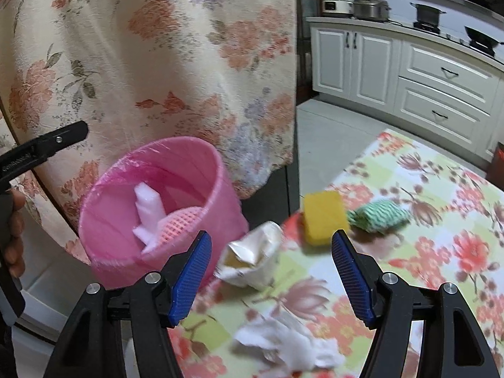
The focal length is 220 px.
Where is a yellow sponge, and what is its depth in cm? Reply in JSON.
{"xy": [324, 211], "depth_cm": 25.5}
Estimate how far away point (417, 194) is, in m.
0.288
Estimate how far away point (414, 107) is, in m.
1.270
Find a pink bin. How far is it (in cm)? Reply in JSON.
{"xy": [184, 169], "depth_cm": 37.3}
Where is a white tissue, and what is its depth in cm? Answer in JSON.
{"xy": [249, 260], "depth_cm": 19.1}
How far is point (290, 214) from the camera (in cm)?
92.2
